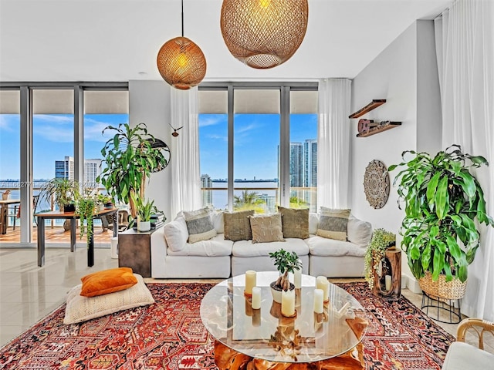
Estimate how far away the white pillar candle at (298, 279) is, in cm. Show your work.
Edge pixels: (298, 269), (297, 289)
Physical size ≈ 15.2 cm
Size in pixels = √((298 − 297)² + (289 − 269)²) = 20 px
Focal length ≈ 290 px
Depth = focal length × physical size ÷ size in pixels = 290 × 15.2 ÷ 20 = 220.4 cm
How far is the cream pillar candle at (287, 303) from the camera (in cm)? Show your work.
Edge pixels: (288, 289), (288, 317)
Physical size ≈ 17.4 cm
Size in pixels = 317 − 289 = 28 px
Depth = focal length × physical size ÷ size in pixels = 290 × 17.4 ÷ 28 = 180.2 cm
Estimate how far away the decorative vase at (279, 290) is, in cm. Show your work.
Edge pixels: (270, 287), (294, 287)
Physical size ≈ 17.5 cm
Size in pixels = 294 − 270 = 24 px
Depth = focal length × physical size ÷ size in pixels = 290 × 17.5 ÷ 24 = 211.5 cm
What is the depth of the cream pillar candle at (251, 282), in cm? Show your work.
Edge pixels: (251, 270), (250, 295)
Physical size ≈ 19.2 cm
Size in pixels = √((251 − 250)² + (295 − 270)²) = 25 px
Depth = focal length × physical size ÷ size in pixels = 290 × 19.2 ÷ 25 = 222.7 cm
